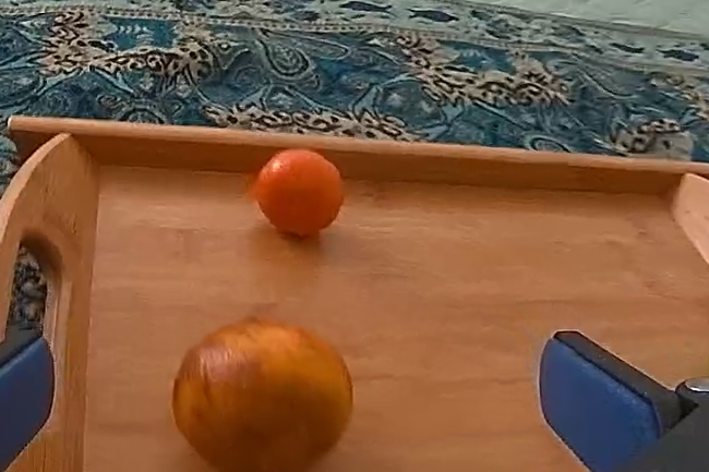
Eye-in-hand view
Is the 2 centimetres opening of the gripper too small for the orange at 261,391? Write 1 for yes and 0 for no.
1

Look at the orange at 261,391. Is the wooden tray at 455,259 closer to the camera than that, or farther?
farther

On the screen, which way vertically is the orange at 261,391 from the wooden tray at 455,259? Up or down?
down

To get to the wooden tray at 455,259 in this view, which way must the orange at 261,391 slide, left or right?
right

